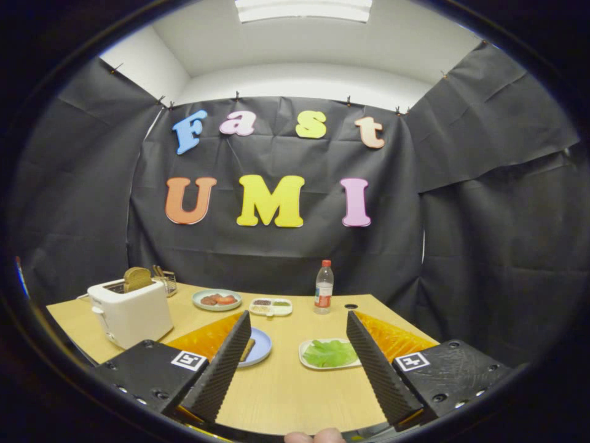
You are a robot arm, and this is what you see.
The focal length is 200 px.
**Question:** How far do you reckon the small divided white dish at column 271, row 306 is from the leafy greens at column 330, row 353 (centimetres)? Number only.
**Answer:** 38.9

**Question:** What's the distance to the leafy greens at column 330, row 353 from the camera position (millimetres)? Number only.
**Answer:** 348

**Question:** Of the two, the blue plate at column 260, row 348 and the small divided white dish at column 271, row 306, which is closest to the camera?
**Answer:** blue plate

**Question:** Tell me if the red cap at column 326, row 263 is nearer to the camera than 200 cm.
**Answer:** Yes.

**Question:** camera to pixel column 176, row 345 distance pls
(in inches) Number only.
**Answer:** 2.9

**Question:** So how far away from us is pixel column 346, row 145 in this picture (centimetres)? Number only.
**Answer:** 108.5

